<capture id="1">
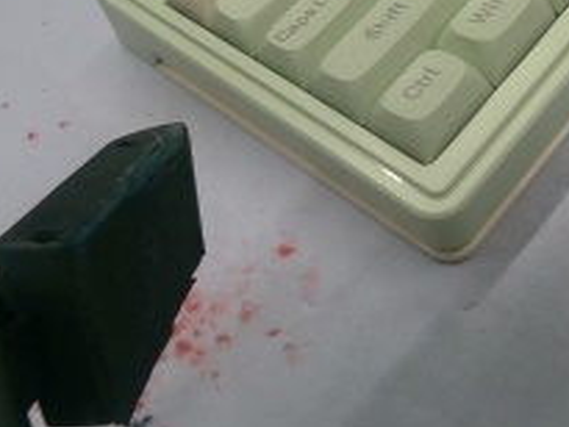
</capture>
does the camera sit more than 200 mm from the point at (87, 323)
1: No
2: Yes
1: No
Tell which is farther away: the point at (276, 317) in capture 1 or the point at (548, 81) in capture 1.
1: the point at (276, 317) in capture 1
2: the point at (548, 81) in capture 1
1: the point at (276, 317) in capture 1
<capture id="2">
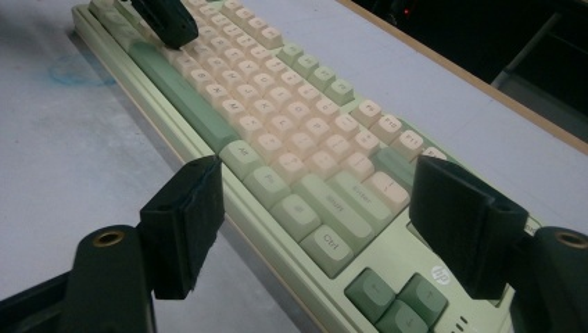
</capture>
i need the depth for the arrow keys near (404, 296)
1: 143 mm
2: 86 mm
1: 143 mm
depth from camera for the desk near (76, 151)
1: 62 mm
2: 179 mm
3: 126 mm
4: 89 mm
2: 179 mm
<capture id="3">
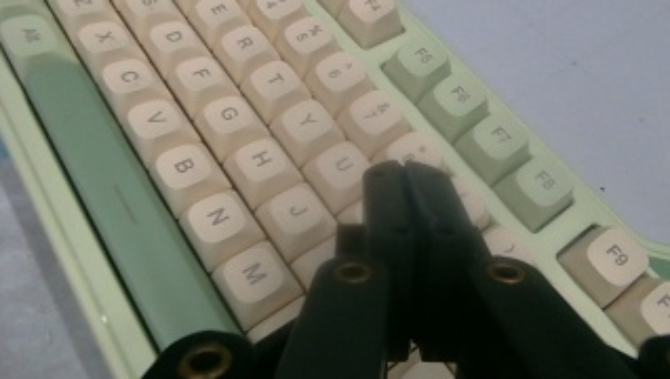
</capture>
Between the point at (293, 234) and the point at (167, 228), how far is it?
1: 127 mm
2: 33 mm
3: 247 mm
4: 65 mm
2: 33 mm
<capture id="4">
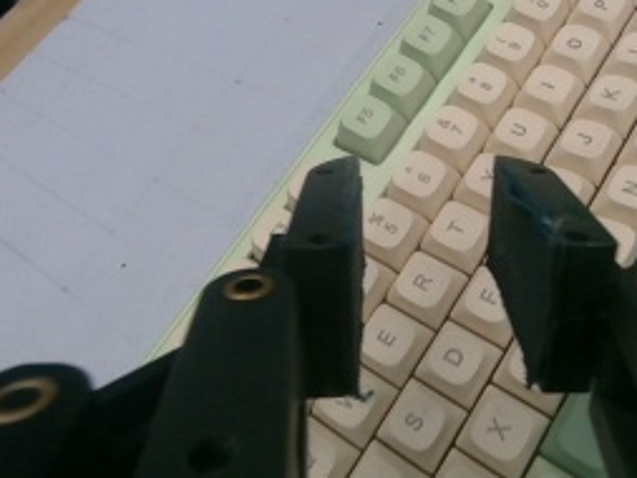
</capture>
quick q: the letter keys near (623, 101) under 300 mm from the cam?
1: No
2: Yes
2: Yes
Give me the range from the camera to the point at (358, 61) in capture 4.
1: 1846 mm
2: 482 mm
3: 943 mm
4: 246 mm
4: 246 mm
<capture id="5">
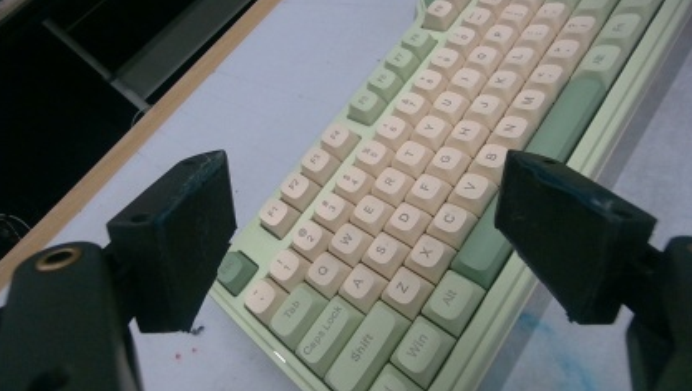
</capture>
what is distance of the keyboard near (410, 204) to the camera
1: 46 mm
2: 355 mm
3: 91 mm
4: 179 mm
4: 179 mm
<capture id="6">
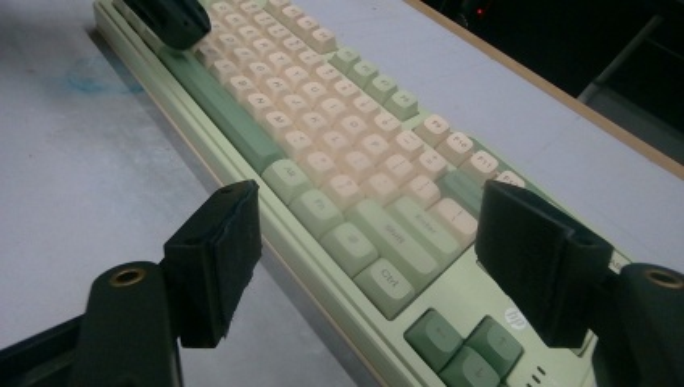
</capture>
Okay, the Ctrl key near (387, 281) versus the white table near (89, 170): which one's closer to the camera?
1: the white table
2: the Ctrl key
2: the Ctrl key
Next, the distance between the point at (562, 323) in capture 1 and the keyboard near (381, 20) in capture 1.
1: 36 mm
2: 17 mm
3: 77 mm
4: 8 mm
3: 77 mm
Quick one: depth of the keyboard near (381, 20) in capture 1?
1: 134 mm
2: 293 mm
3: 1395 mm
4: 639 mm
1: 134 mm
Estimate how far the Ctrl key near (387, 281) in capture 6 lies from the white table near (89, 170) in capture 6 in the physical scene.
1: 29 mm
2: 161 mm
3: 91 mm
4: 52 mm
2: 161 mm
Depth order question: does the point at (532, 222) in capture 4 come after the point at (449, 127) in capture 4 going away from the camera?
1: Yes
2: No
2: No
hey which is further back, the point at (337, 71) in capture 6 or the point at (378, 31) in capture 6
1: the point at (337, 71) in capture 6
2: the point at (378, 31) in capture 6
2: the point at (378, 31) in capture 6
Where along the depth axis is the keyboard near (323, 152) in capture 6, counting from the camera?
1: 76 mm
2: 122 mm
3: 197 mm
3: 197 mm
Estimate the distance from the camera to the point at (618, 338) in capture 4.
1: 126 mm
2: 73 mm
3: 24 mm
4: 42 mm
2: 73 mm
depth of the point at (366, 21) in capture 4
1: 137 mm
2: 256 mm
2: 256 mm
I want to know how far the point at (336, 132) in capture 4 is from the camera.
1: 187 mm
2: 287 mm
1: 187 mm
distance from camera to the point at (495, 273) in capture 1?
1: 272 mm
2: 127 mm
2: 127 mm
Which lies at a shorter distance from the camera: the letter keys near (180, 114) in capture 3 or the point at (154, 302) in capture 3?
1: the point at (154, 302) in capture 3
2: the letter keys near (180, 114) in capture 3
1: the point at (154, 302) in capture 3
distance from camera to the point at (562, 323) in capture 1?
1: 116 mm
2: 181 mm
1: 116 mm
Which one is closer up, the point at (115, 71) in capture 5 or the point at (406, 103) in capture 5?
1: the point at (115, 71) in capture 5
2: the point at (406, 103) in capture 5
2: the point at (406, 103) in capture 5
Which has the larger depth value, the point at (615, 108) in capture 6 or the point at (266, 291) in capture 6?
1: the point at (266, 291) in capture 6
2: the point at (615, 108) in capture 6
2: the point at (615, 108) in capture 6
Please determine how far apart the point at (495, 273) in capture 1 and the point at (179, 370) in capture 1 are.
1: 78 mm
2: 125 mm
1: 78 mm
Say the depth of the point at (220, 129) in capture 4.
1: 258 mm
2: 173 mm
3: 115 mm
1: 258 mm
